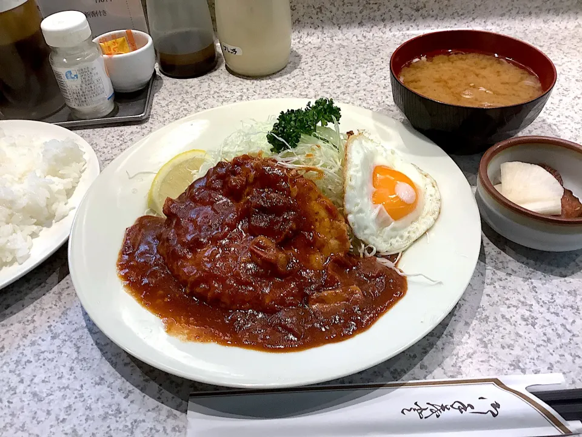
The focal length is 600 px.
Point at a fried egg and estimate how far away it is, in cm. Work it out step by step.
Pixel: (386, 196)
Opposite edges: (352, 136), (413, 241)
Size in the image = √((413 − 352)² + (241 − 136)²) = 121 px
Real size ≈ 8.2 cm
Distance = focal length × real size / size in the image = 600 × 8.2 / 121 = 40.7 cm
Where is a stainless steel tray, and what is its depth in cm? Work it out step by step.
Pixel: (119, 115)
Opposite edges: (43, 121), (152, 99)
Size in the image = √((152 − 43)² + (121 − 99)²) = 111 px
Real size ≈ 10.0 cm
Distance = focal length × real size / size in the image = 600 × 10.0 / 111 = 54.1 cm
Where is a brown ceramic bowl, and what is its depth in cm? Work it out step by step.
Pixel: (466, 118)
Opposite edges: (393, 95), (552, 87)
Size in the image = √((552 − 393)² + (95 − 87)²) = 159 px
Real size ≈ 11.7 cm
Distance = focal length × real size / size in the image = 600 × 11.7 / 159 = 44.2 cm
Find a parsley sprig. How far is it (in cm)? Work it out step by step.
Pixel: (301, 123)
Opposite edges: (268, 142), (334, 105)
Size in the image = √((334 − 268)² + (142 − 105)²) = 76 px
Real size ≈ 5.5 cm
Distance = focal length × real size / size in the image = 600 × 5.5 / 76 = 43.4 cm
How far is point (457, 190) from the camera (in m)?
0.409
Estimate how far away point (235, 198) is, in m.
0.408
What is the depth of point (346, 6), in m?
0.608
